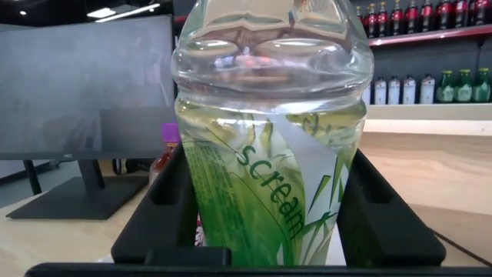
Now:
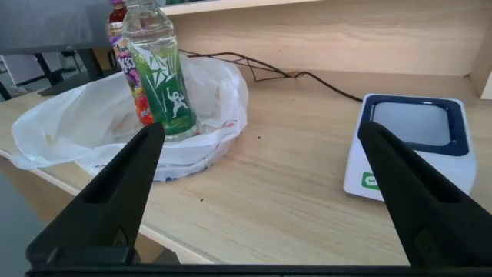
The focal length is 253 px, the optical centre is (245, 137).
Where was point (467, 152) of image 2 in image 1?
out of view
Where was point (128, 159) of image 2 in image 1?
on the gripper
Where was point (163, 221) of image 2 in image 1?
out of view
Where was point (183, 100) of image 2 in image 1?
out of view
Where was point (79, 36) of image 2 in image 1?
[84, 144]
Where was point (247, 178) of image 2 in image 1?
out of view
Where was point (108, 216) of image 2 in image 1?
on the gripper
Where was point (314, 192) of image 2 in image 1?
out of view
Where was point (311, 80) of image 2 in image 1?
hidden
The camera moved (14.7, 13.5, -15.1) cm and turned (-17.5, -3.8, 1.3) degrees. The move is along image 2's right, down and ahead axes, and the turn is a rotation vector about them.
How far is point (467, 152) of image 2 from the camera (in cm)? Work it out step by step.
In image 1: out of view, so can't triangulate
Depth by eye ≈ 21.4 cm
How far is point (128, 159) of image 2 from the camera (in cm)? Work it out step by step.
In image 1: it moves with the camera, so can't triangulate
Depth by eye ≈ 9.4 cm
